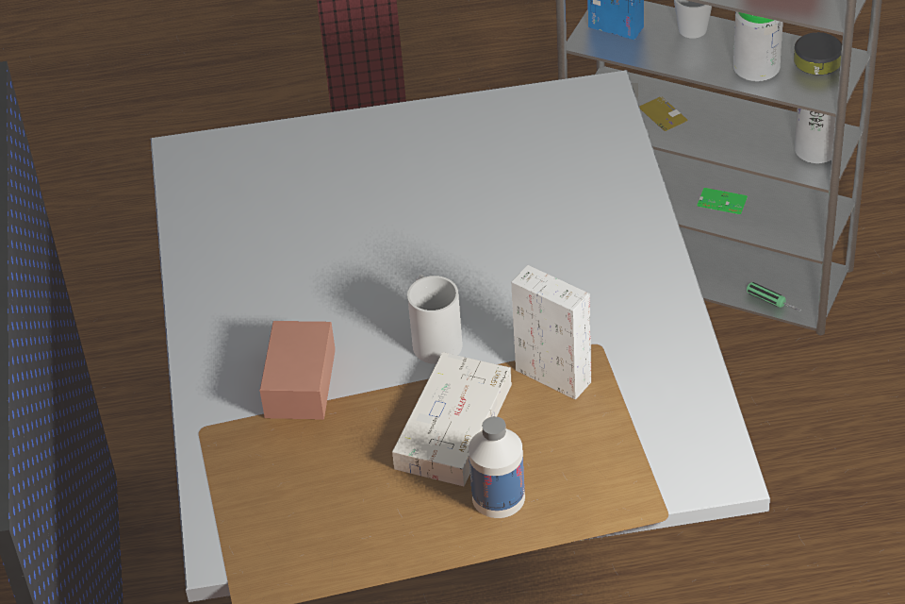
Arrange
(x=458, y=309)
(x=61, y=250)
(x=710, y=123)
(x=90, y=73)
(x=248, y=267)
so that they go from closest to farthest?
(x=458, y=309), (x=248, y=267), (x=710, y=123), (x=61, y=250), (x=90, y=73)

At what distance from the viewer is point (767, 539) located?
12.191ft

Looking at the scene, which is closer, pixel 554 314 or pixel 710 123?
pixel 554 314

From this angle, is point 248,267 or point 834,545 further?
point 834,545

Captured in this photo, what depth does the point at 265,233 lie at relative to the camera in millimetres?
3173

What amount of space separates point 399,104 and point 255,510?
0.831m

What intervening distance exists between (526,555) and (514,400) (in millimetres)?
870

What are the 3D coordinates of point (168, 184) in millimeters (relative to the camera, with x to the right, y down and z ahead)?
(-435, -180, 3263)

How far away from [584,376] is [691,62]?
107.1 cm

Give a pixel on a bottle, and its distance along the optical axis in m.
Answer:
(496,470), 2.700 m

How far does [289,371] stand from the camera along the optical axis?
2.893 meters

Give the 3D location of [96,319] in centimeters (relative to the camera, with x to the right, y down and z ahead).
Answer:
(-69.9, 3.4, 419.2)

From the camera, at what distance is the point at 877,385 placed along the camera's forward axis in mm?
3952

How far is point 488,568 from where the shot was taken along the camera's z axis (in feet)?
12.160

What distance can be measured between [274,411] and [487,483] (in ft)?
1.142

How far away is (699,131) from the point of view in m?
3.933

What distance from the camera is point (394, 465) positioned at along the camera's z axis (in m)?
2.830

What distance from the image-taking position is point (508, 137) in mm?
3294

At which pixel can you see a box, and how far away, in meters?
(551, 331), 2.839 meters
